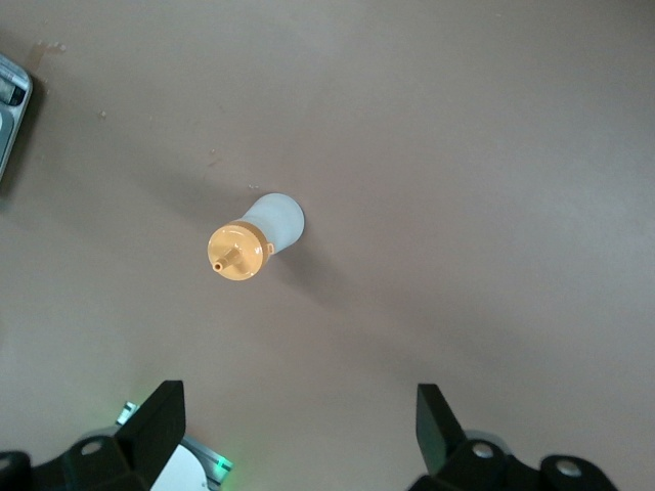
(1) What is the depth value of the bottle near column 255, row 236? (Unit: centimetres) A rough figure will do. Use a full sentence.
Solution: Relative to the camera, the bottle near column 255, row 236 sits at a depth of 35 cm.
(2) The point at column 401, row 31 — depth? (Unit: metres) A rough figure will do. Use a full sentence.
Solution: From the viewpoint of this photo, the point at column 401, row 31 is 0.43 m away.
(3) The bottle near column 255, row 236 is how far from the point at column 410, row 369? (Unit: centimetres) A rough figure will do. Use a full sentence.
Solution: The estimated distance from the bottle near column 255, row 236 to the point at column 410, row 369 is 31 cm.
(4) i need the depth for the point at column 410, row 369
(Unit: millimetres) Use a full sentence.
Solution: The camera is separated from the point at column 410, row 369 by 541 mm.
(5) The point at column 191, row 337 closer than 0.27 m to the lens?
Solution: No.
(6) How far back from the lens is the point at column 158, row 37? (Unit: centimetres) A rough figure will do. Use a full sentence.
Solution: The point at column 158, row 37 has a depth from the camera of 47 cm.
